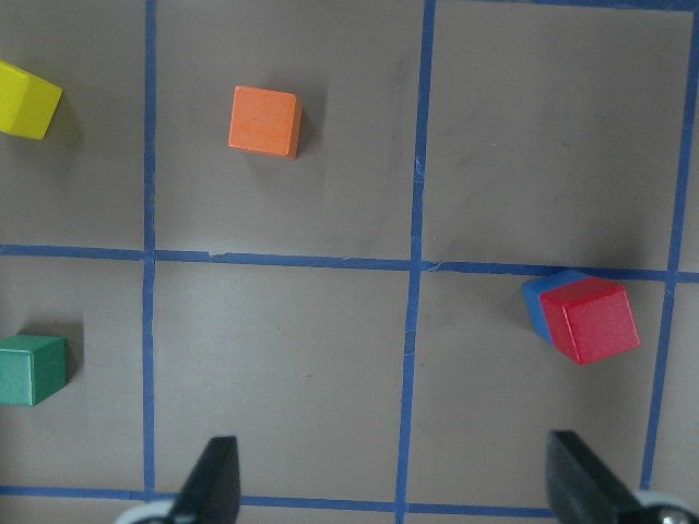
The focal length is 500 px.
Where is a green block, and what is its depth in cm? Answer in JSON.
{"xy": [33, 360], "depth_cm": 43.1}
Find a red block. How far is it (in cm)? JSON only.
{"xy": [588, 313], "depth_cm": 37.9}
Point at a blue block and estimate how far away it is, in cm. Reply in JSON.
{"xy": [540, 286], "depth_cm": 44.5}
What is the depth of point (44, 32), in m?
0.444
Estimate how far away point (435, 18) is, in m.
0.441
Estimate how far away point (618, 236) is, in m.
0.463
